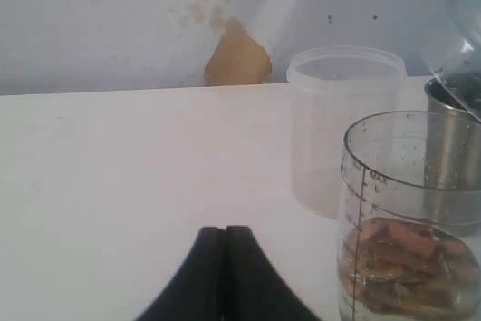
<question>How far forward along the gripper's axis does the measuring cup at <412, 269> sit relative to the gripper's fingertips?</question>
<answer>105 mm.</answer>
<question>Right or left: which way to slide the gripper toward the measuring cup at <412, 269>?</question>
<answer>Right.</answer>
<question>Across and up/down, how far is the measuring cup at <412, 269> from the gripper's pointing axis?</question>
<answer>Right by 106 mm, down by 86 mm.</answer>
